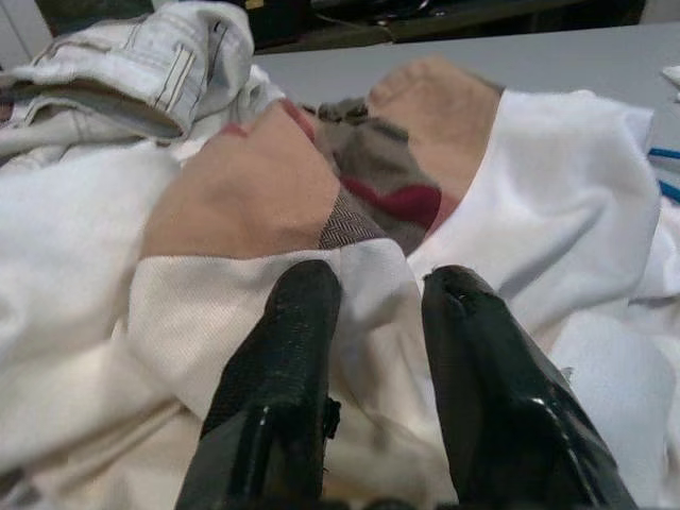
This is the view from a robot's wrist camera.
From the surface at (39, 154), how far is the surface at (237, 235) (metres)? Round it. 0.27
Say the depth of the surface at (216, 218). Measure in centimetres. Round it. 11
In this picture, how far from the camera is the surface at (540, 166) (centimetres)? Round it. 16
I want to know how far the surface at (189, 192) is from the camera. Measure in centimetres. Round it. 11
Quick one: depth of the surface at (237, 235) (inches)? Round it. 4
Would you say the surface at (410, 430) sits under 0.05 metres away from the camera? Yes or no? No
